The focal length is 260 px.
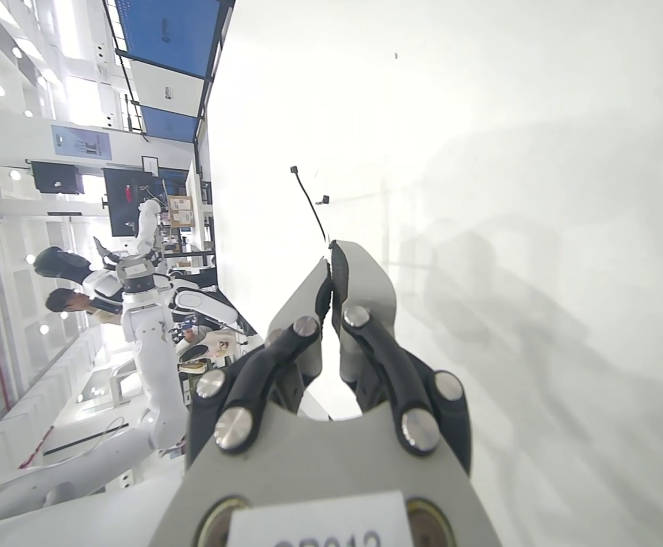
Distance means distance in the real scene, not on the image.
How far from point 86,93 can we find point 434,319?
6.61 m

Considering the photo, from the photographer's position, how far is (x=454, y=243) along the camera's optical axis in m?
0.12

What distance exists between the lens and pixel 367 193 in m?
0.17

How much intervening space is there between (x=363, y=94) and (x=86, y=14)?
269.80 inches

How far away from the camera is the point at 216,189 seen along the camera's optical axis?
0.70 meters

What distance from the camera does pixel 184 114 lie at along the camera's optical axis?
13.320ft

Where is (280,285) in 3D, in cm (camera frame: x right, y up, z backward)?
(-7.1, -1.5, -35.2)

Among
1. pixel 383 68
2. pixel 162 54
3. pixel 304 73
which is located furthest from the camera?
pixel 162 54

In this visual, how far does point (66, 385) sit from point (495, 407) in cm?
725.7

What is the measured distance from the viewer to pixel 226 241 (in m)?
0.66

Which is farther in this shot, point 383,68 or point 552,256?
point 383,68

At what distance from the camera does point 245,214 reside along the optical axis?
0.47 m

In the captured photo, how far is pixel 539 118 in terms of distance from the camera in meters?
0.09

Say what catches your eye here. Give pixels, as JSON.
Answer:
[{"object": "zip tie", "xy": [310, 204]}]

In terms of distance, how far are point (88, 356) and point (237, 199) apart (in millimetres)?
6965

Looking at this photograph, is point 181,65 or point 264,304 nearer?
point 264,304

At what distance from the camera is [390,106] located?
0.487ft

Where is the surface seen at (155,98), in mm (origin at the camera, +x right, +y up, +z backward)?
(-2693, 2704, -3585)
